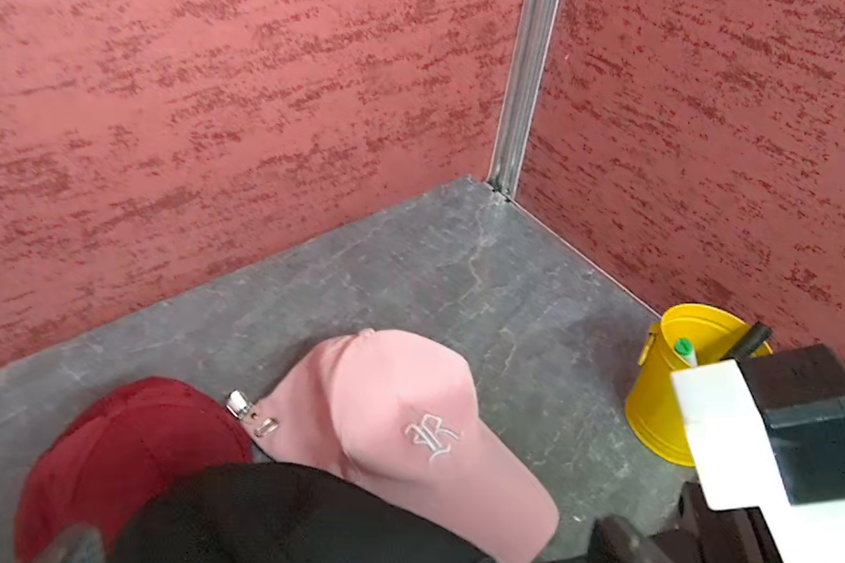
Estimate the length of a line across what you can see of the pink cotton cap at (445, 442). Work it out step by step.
Real size ≈ 25.6 cm
Edges: (291, 370), (545, 489)
Size in pixels = sqrt((545 - 291)^2 + (489 - 370)^2) = 280 px
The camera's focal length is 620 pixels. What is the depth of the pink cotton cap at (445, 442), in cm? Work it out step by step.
Depth = focal length * real size / size in pixels = 620 * 25.6 / 280 = 56.7 cm
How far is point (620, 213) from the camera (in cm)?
83.3
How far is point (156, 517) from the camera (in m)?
0.277
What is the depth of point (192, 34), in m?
0.596
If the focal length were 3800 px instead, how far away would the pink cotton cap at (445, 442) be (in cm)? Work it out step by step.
Depth = focal length * real size / size in pixels = 3800 * 25.6 / 280 = 347.4 cm
